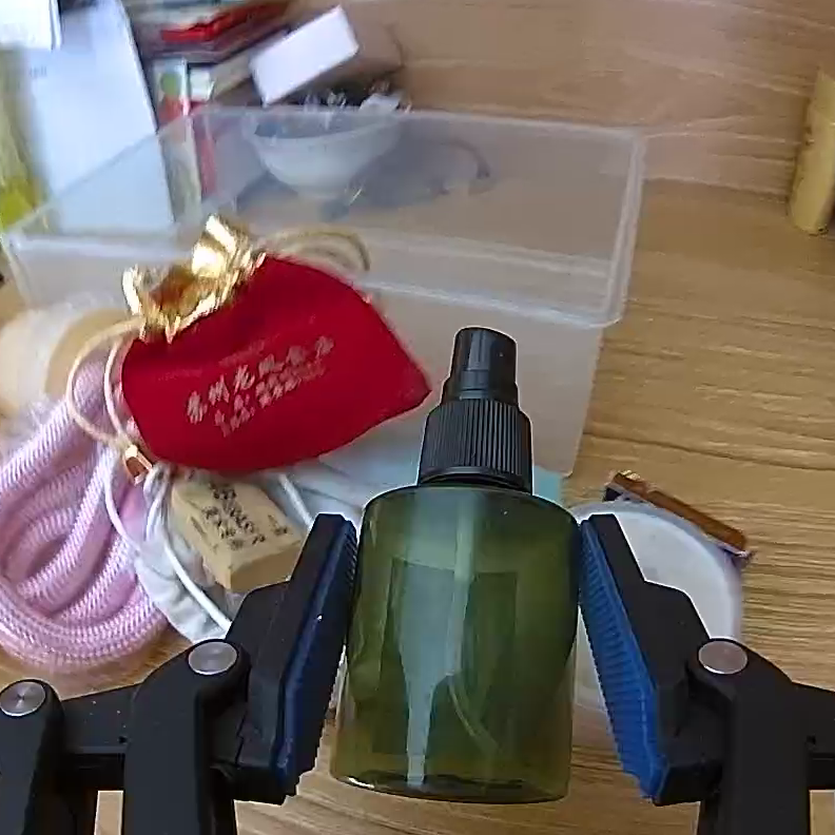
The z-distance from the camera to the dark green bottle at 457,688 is 8.7 centimeters.
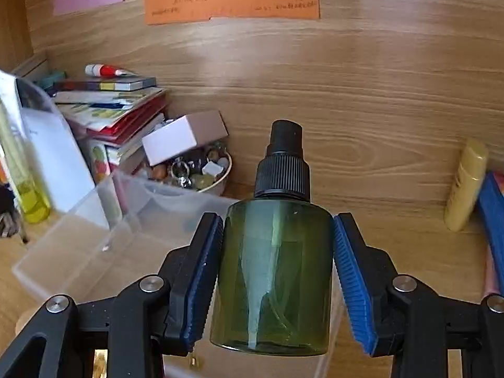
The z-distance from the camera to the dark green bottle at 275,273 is 9.2 centimeters.
